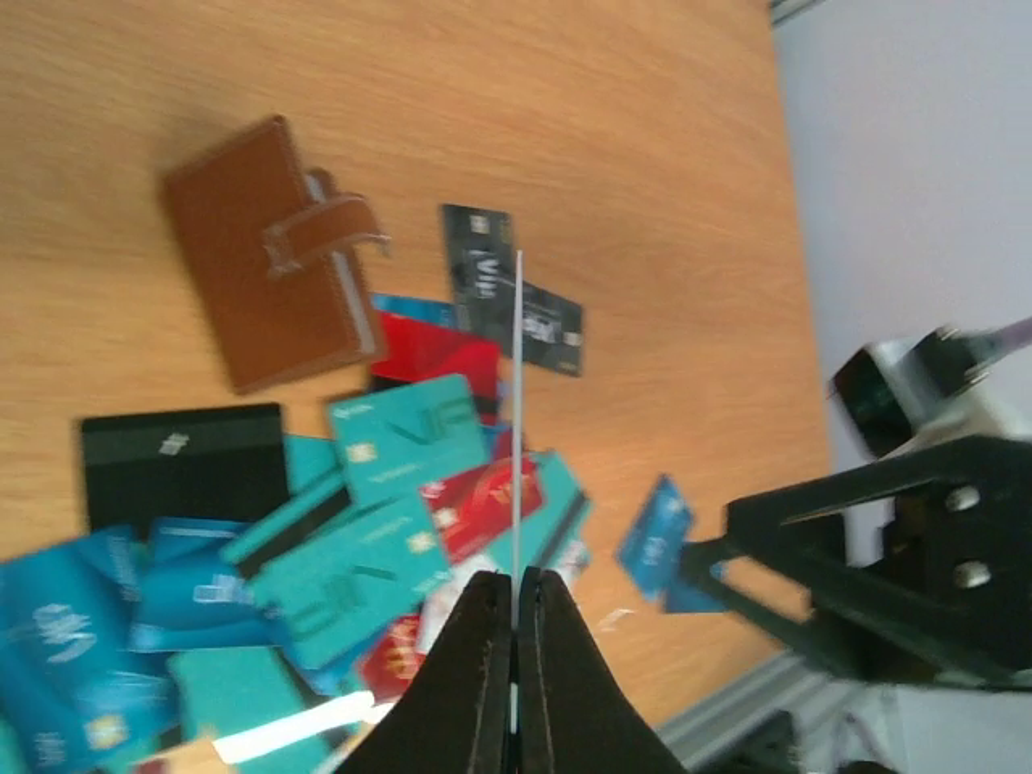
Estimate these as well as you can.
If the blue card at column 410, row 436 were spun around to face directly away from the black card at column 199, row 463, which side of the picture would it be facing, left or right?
right
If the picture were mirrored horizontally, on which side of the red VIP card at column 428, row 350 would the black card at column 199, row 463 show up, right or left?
right
